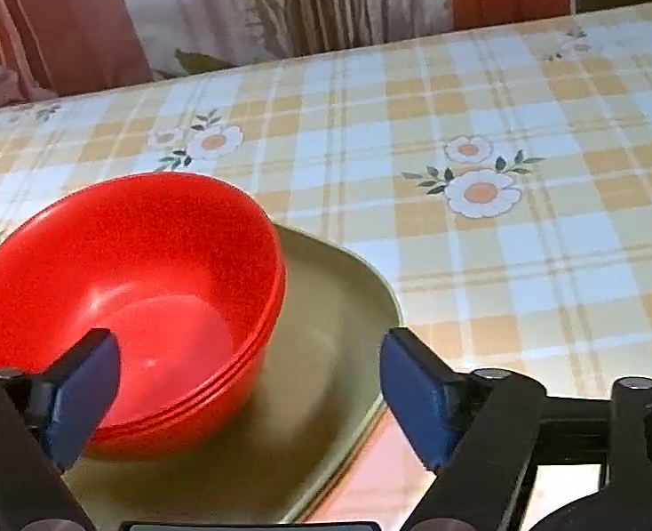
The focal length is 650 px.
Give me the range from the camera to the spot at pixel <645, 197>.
roughly 32.2 cm
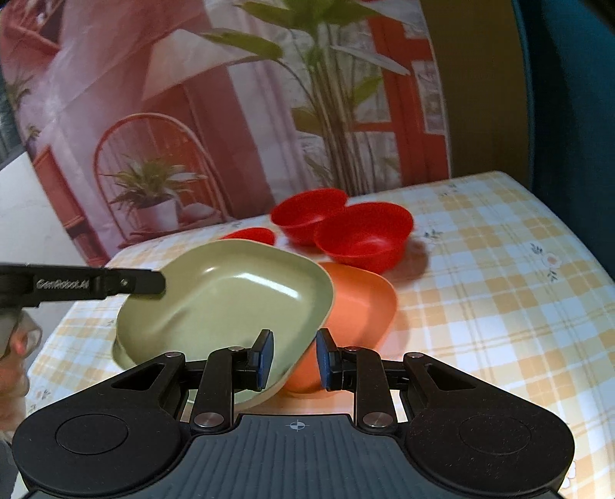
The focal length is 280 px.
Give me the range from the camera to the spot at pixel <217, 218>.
roughly 72.6 cm
